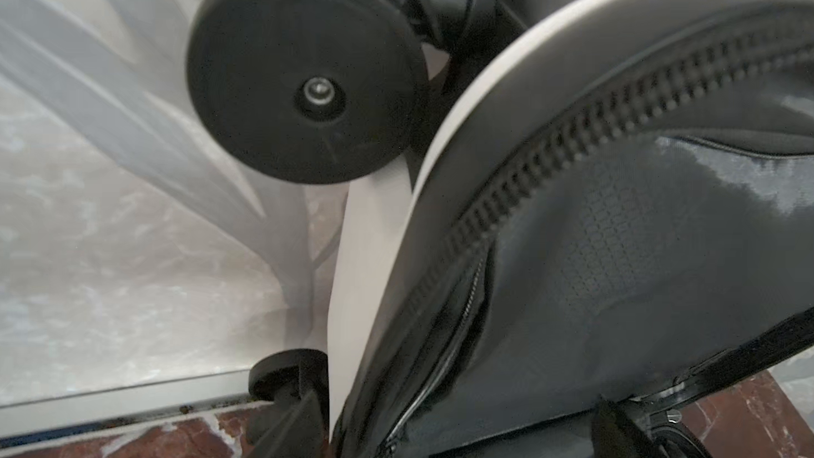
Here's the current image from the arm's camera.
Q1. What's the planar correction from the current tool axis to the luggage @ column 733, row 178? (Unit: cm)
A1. right by 9 cm / up by 4 cm

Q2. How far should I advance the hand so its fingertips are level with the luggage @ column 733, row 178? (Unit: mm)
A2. 50 mm

